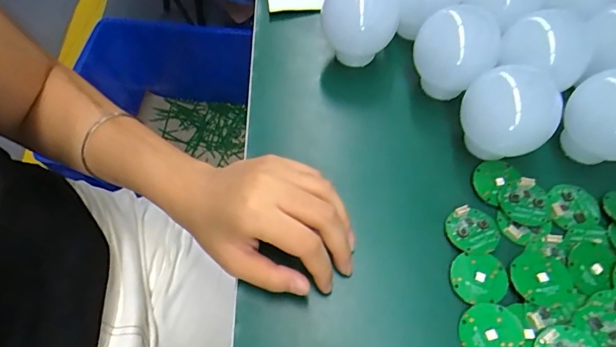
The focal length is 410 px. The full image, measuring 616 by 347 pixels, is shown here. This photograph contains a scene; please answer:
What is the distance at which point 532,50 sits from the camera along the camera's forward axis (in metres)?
0.28

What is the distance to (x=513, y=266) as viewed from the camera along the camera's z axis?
10.36 inches

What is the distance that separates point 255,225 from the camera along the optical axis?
9.19 inches

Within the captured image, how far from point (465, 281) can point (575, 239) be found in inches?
3.27

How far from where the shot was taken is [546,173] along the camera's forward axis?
1.048 ft

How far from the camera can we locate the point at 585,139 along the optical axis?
28.3 centimetres

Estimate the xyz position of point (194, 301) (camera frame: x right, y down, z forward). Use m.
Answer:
(-0.119, 0.134, 0.424)

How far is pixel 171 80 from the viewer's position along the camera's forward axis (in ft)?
3.63

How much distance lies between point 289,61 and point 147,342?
0.31m

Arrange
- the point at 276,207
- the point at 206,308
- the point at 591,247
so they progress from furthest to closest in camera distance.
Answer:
the point at 206,308, the point at 591,247, the point at 276,207

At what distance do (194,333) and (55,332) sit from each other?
14.5cm

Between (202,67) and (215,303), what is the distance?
0.76 meters

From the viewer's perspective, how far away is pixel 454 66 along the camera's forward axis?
29.6 cm

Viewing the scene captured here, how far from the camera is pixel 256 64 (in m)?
0.35

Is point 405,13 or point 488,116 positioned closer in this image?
point 488,116

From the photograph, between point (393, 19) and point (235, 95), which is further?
point (235, 95)

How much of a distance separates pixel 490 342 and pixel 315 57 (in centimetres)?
24.9

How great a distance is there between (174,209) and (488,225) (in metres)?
0.22

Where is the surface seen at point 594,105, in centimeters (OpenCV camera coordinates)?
(19.2, -4.6, 27.1)

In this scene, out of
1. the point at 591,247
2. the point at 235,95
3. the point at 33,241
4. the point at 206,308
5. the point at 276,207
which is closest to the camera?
the point at 276,207

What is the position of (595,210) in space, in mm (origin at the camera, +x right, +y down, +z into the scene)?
(202, 26, 285)

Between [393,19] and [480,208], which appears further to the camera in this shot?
[393,19]

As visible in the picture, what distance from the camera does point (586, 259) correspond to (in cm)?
26.1
